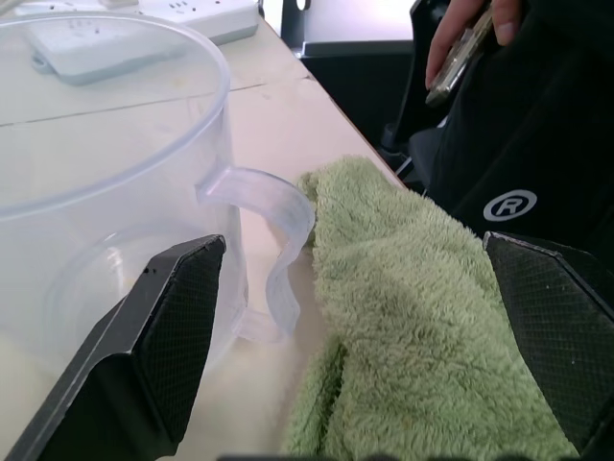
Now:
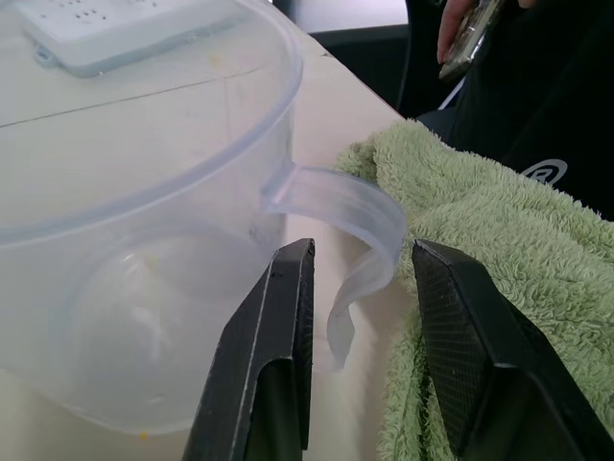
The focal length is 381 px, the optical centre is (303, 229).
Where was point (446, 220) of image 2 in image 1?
[365, 256]
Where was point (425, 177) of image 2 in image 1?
[360, 212]
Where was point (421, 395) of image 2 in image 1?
[325, 412]
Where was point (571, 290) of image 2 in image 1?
[448, 333]
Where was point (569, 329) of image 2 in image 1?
[439, 368]
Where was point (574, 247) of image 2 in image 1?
[469, 292]
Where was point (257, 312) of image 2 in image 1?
on the gripper
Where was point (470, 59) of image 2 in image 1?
[449, 88]
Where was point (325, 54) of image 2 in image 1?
[307, 76]
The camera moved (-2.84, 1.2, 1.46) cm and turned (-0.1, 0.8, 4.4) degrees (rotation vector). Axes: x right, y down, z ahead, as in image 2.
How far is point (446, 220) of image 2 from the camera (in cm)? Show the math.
Match in image 1: (365, 256)
Lens distortion: small
Without the rotation = (365, 256) rotated by (0.1, -0.8, -4.4) degrees = (361, 251)
Disparity in x = 361 - 446 = -85 px
Pixels from centre = 361 - 303 = 58 px
Depth = (focal length * move right - pixels from centre * move ahead) / disparity = (381 * (-2.84) - 58 * 1.46) / (-85) = (-1082.04 - 84.68) / (-85) = -1166.72 / (-85) = 13.7 cm
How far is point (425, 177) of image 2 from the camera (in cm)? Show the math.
Match in image 1: (360, 212)
Lens distortion: small
Without the rotation = (360, 212) rotated by (0.1, -0.8, -4.4) degrees = (353, 207)
Disparity in x = 353 - 425 = -72 px
Pixels from centre = 353 - 303 = 50 px
Depth = (focal length * move right - pixels from centre * move ahead) / disparity = (381 * (-2.84) - 50 * 1.46) / (-72) = (-1082.04 - 73) / (-72) = -1155.04 / (-72) = 16.0 cm
